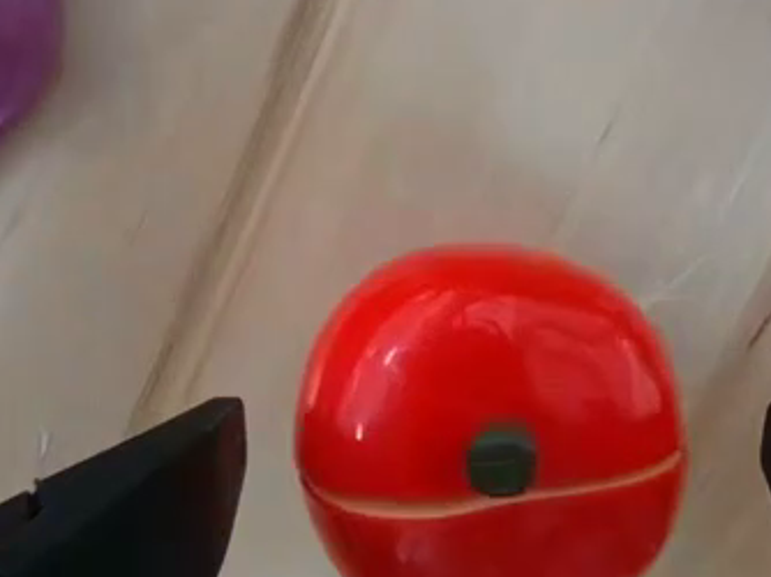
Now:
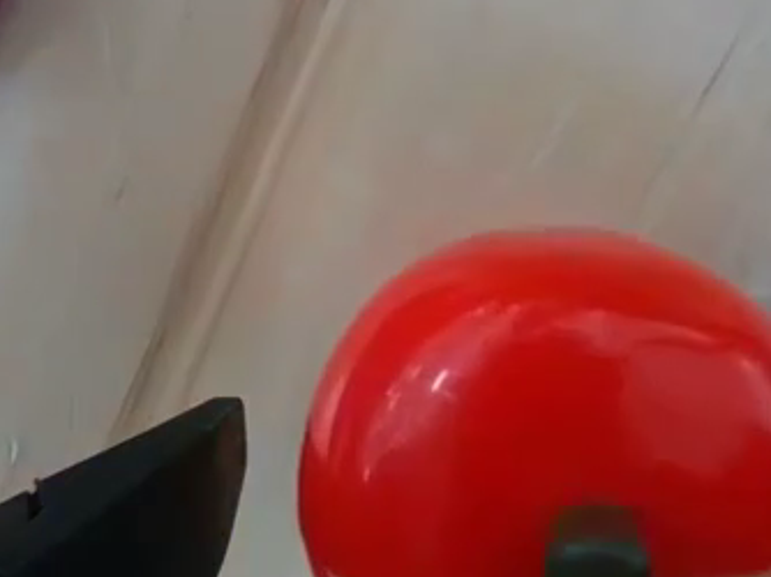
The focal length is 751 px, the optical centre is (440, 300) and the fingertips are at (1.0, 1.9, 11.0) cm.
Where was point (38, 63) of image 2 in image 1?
[74, 131]
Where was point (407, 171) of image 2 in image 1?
[369, 208]
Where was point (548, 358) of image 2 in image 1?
[472, 328]
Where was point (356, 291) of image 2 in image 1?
[328, 305]
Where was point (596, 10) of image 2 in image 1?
[512, 88]
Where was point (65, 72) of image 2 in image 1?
[96, 136]
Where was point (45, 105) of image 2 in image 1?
[78, 163]
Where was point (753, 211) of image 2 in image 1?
[642, 235]
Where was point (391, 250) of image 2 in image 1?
[356, 271]
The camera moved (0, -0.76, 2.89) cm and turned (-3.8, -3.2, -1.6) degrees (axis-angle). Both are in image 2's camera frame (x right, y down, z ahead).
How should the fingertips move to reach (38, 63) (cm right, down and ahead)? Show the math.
Same point in image 1: (74, 131)
Lens distortion: small
Corrected for the turn = (74, 131) rotated by (3.8, 3.2, 1.6) degrees = (124, 73)
Shift in x = 124 - 38 = 86 px
Pixels from centre = 124 - 440 = -316 px
Depth = (focal length × move right - pixels from centre × move ahead) / shift = (751 × 0 - (-316) × 2.89) / 86 = (0 - (-913.24)) / 86 = 913.24 / 86 = 10.6 cm
Right of the camera = (x - centre x) × depth / focal length = (38 - 440) × 10.6 / 751 = -5.7 cm
Down from the camera = (y - centre y) × depth / focal length = (63 - 300) × 10.6 / 751 = -3.3 cm
From the fingertips = (right, down, depth) - fingertips = (-5.7, -3.3, 10.6) - (1.0, 1.9, 11.0) = (-6.7, -5.2, -0.4) cm
Between the fingers? no
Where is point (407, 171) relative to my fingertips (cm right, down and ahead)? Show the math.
Same point in image 1: (369, 208)
Lens distortion: small, but the shift is too small to rely on once the turn is undone
Estimated depth ≈ 11.1 cm
Right of the camera = (x - centre x) × depth / focal length = (407 - 440) × 11.1 / 751 = -0.5 cm
Down from the camera = (y - centre y) × depth / focal length = (171 - 300) × 11.1 / 751 = -1.9 cm
From the fingertips = (right, down, depth) - fingertips = (-0.5, -1.9, 11.1) - (1.0, 1.9, 11.0) = (-1.5, -3.8, 0.1) cm
Between the fingers? no
